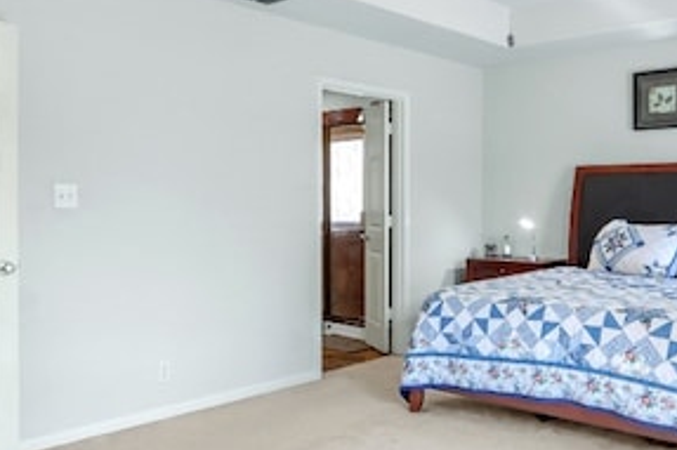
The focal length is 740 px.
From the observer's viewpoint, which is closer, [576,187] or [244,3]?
[244,3]

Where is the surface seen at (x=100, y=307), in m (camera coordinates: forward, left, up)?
(3.84, 1.23, -0.43)

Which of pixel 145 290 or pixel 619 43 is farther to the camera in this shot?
pixel 619 43

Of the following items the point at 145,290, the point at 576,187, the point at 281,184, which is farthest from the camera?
the point at 576,187

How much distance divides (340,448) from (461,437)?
2.06 feet

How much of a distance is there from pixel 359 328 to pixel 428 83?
234 cm

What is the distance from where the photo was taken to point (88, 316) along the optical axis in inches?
150

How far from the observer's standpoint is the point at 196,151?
4254 millimetres

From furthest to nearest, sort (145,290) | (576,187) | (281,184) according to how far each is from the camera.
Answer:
(576,187) → (281,184) → (145,290)

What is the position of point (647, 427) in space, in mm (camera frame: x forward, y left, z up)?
(3351, -1406, -922)

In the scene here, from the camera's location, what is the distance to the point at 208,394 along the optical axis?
434cm

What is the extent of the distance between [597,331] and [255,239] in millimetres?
2097

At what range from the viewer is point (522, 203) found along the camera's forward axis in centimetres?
611

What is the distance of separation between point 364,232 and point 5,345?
3448 millimetres

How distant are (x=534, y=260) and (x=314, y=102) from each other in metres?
2.15

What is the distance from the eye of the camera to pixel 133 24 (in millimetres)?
3945

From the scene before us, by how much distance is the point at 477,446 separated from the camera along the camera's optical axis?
11.8ft

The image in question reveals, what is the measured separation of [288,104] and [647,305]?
96.6 inches

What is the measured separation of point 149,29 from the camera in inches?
158

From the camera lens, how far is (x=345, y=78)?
510 centimetres

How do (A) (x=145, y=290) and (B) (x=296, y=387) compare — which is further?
(B) (x=296, y=387)

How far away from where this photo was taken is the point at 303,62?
4824 mm

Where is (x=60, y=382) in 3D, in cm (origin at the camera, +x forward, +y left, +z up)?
(369, 138, -78)
